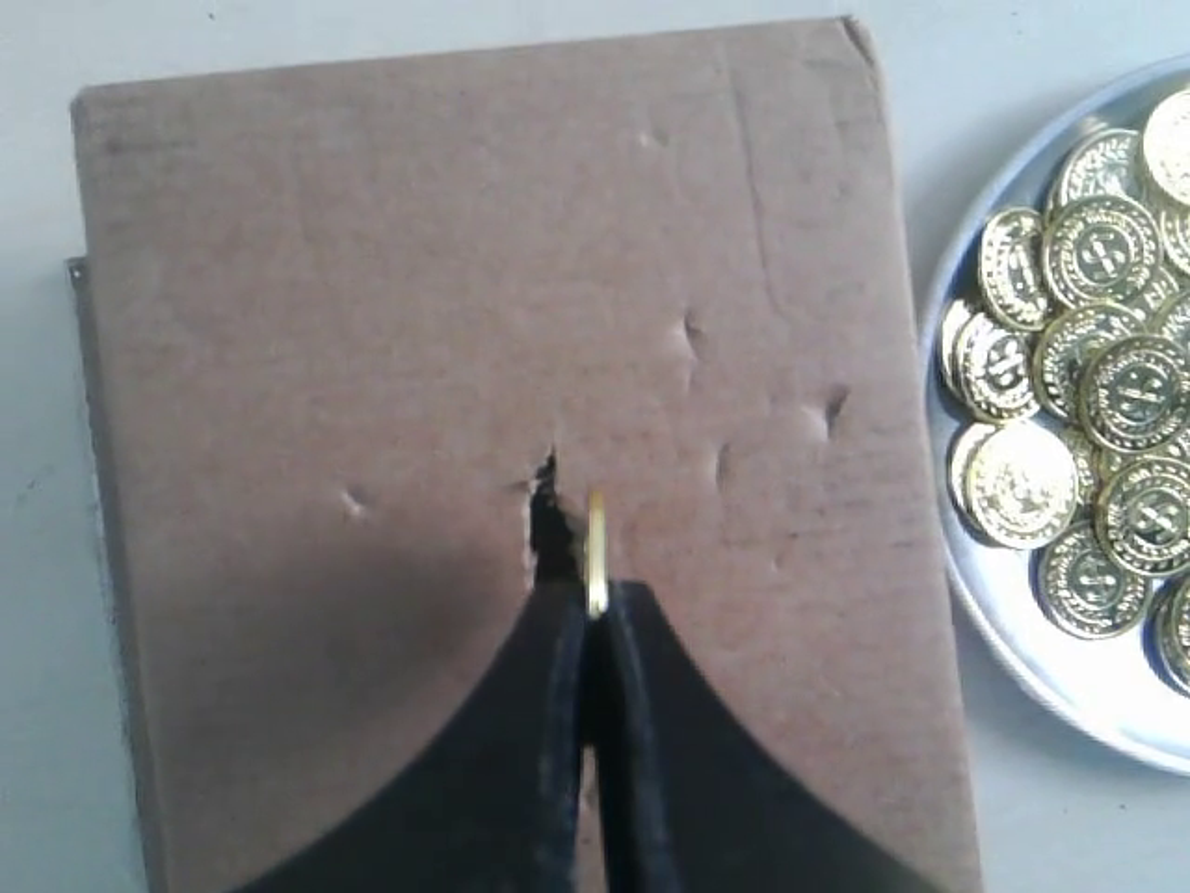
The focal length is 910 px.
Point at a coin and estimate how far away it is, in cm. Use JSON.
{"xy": [1097, 599], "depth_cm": 26.3}
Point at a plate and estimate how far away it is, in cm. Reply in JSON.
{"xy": [1105, 687], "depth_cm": 26.3}
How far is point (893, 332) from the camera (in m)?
0.15
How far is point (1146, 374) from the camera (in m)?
0.26
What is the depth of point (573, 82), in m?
0.15
